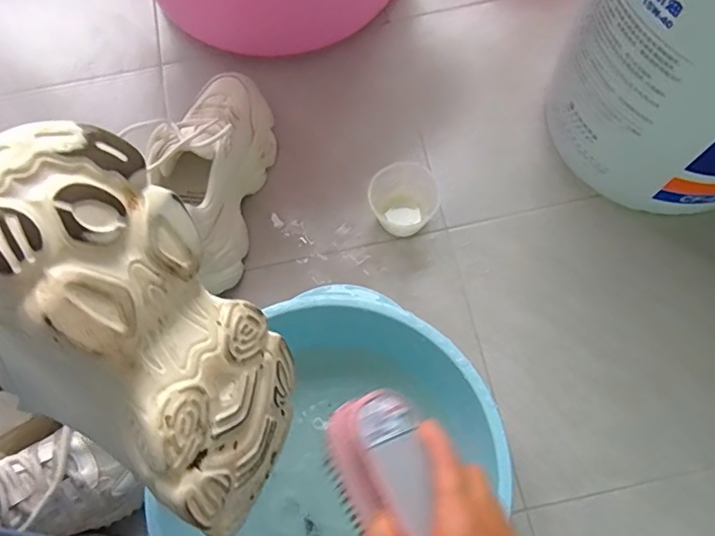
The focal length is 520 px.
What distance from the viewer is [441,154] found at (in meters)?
0.641

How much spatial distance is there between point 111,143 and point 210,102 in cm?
33.9

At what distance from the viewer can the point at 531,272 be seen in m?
0.565

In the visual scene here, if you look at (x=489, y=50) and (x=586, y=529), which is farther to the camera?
(x=489, y=50)

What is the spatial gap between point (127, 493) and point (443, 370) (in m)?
0.310

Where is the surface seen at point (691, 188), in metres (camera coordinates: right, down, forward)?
(0.334, -0.080, 0.523)

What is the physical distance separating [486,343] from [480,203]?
0.557 ft

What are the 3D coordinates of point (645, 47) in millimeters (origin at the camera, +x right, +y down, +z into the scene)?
(230, -176, 419)

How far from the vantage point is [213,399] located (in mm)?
286

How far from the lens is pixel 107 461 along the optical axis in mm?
464

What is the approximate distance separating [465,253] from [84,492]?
43.8 cm

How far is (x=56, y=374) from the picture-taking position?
28.3 centimetres

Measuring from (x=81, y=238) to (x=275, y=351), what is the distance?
0.138 metres

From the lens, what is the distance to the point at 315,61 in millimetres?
671

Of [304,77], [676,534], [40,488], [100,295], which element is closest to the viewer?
[100,295]

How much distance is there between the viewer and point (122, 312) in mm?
246

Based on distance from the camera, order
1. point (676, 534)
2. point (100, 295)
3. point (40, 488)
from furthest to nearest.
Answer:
point (676, 534), point (40, 488), point (100, 295)

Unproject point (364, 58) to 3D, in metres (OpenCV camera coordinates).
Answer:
(0.009, -0.266, 0.670)

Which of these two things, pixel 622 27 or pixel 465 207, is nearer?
pixel 622 27

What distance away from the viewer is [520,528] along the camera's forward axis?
498 mm

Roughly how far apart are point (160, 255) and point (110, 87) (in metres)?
0.506

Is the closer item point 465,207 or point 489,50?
point 465,207

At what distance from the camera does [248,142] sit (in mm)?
569
